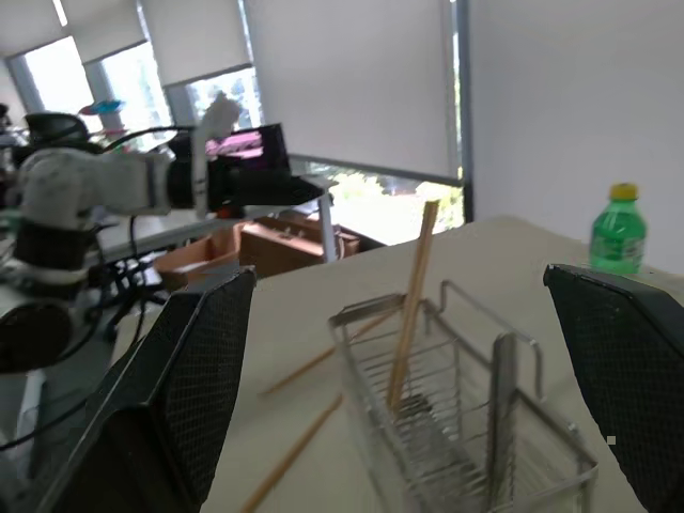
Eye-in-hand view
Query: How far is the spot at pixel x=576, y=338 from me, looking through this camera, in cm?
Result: ~8.9cm
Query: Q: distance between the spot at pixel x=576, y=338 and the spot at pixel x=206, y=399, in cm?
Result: ~7.5cm
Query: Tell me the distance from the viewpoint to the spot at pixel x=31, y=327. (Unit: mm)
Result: ~369mm
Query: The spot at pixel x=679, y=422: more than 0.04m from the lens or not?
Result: Yes
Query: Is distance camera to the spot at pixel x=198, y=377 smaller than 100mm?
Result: Yes
